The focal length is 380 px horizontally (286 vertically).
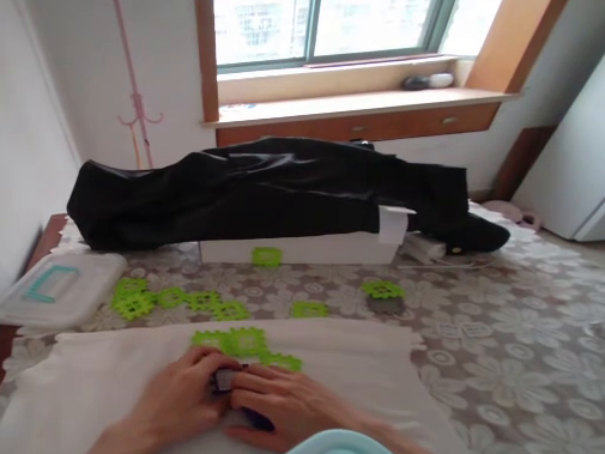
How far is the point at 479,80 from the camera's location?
8.406 feet

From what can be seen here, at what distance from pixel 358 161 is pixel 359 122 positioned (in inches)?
64.54

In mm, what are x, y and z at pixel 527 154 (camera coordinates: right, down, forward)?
(1240, -528, 2805)

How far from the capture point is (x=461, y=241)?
73.7cm

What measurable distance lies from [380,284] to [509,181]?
2531 mm

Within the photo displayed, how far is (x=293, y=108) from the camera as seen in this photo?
2240mm

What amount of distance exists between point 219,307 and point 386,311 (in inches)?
10.02

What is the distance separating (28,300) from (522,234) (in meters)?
0.981

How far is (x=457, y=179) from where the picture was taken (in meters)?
0.731

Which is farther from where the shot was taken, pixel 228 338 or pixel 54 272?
pixel 54 272

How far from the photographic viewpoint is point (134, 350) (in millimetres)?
458

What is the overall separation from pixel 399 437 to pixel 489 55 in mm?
2639

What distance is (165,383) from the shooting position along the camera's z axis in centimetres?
36.3

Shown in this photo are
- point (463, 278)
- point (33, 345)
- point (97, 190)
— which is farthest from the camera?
point (463, 278)

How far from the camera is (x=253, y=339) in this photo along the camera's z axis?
20.21 inches

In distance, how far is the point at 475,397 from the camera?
48.9 cm

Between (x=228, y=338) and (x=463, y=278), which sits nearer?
(x=228, y=338)

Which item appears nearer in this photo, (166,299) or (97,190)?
(166,299)

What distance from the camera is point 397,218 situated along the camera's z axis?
0.656m

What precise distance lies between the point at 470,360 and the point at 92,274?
0.611 metres

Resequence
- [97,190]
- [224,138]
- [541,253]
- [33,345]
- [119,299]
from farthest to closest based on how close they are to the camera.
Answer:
[224,138] → [541,253] → [97,190] → [119,299] → [33,345]

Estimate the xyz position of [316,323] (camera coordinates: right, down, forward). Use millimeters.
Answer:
(20, 190, 578)

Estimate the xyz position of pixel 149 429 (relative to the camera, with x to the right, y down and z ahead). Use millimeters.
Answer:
(-142, 263, 318)
